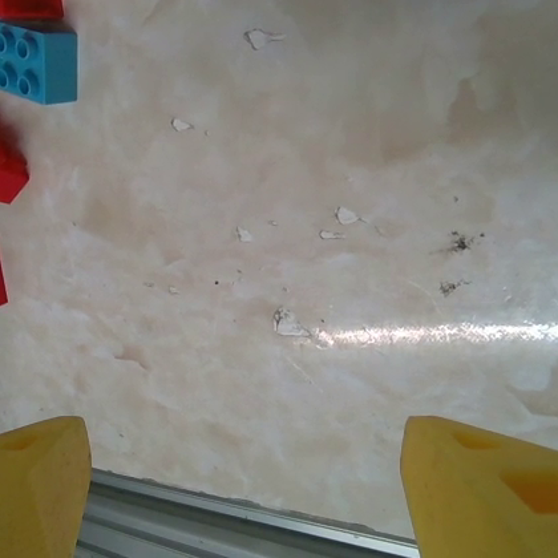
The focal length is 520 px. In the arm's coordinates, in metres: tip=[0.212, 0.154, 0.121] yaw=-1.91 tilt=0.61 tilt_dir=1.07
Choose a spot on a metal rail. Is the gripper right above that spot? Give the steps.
Metal rail: at (215, 518)
Where the gripper would land: (428, 252)
Gap right in the image ≈ -0.102 m
Gap up in the image ≈ -0.192 m
Image right, in the arm's axes = (cos(yaw), sin(yaw)) = (cos(-1.91), sin(-1.91)) = (-0.333, -0.943)
Image up, in the arm's axes = (-sin(yaw), cos(yaw)) = (0.943, -0.333)
Move = gap right * image right + gap up * image up = -0.102 * (-0.333, -0.943) + (-0.192) * (0.943, -0.333) = (-0.147, 0.160) m
New position = tip + move = (0.212, 0.154) + (-0.147, 0.160) = (0.065, 0.314) m
Distance to move = sqrt((-0.147)^2 + 0.160^2) = 0.217 m
Lined up (within 0.02 m)? 0.217 >= 0.02, so no
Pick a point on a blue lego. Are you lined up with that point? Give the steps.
Blue lego: at (16, 59)
Where the gripper would land: (428, 252)
Gap right in the image ≈ -0.187 m
Gap up in the image ≈ 0.063 m
Image right, in the arm's axes = (cos(yaw), sin(yaw)) = (cos(-1.91), sin(-1.91)) = (-0.333, -0.943)
Image up, in the arm's axes = (-sin(yaw), cos(yaw)) = (0.943, -0.333)
Move = gap right * image right + gap up * image up = -0.187 * (-0.333, -0.943) + 0.063 * (0.943, -0.333) = (0.122, 0.155) m
New position = tip + move = (0.212, 0.154) + (0.122, 0.155) = (0.334, 0.309) m
Distance to move = sqrt(0.122^2 + 0.155^2) = 0.197 m
Lined up (within 0.02 m)? 0.197 >= 0.02, so no
